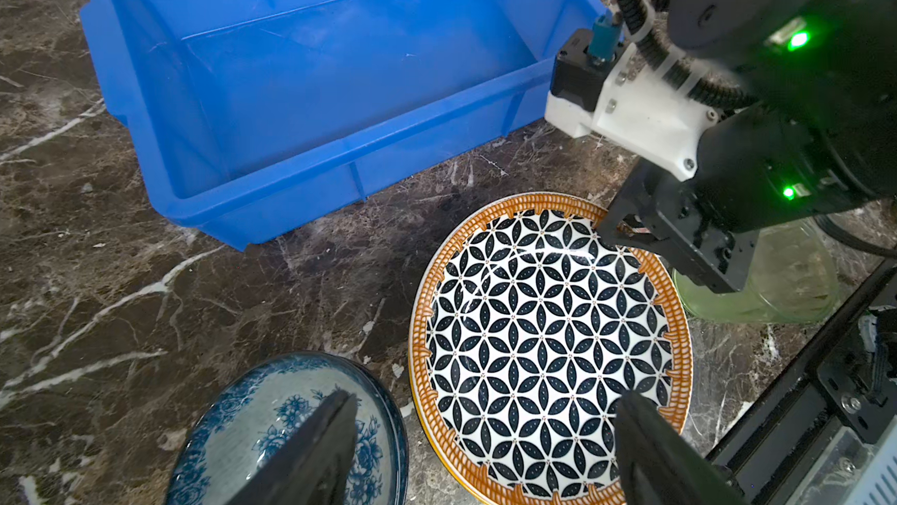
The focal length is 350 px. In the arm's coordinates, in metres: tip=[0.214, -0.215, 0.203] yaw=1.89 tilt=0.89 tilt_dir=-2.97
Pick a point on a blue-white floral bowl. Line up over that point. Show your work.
Blue-white floral bowl: pixel (265, 405)
Spot straight below the gripper: (439, 394)
Offset right in the image: about -0.103 m
Offset up in the image: about -0.004 m
Image right, in the arm's axes = (cos(yaw), sin(yaw)) = (cos(1.89), sin(1.89)) = (-0.314, 0.949)
Image up, in the arm's axes = (-sin(yaw), cos(yaw)) = (-0.949, -0.314)
Move = offset right * image right + offset up * image up = -0.103 * (-0.314, 0.949) + (-0.004) * (-0.949, -0.314) = (0.036, -0.096) m
New position = tip + move = (0.214, -0.215) + (0.036, -0.096) = (0.250, -0.311) m
Distance to move = sqrt(0.036^2 + (-0.096)^2) = 0.103 m
Lined up to begin with (within 0.02 m)? 0.103 >= 0.02, so no
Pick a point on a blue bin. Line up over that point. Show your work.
Blue bin: pixel (317, 45)
Spot straight below the gripper: (439, 394)
Offset right in the image: about -0.135 m
Offset up in the image: about 0.304 m
Image right, in the arm's axes = (cos(yaw), sin(yaw)) = (cos(1.89), sin(1.89)) = (-0.314, 0.949)
Image up, in the arm's axes = (-sin(yaw), cos(yaw)) = (-0.949, -0.314)
Move = offset right * image right + offset up * image up = -0.135 * (-0.314, 0.949) + 0.304 * (-0.949, -0.314) = (-0.246, -0.224) m
New position = tip + move = (0.214, -0.215) + (-0.246, -0.224) = (-0.032, -0.439) m
Distance to move = sqrt((-0.246)^2 + (-0.224)^2) = 0.333 m
Lined up to begin with (within 0.02 m)? 0.333 >= 0.02, so no
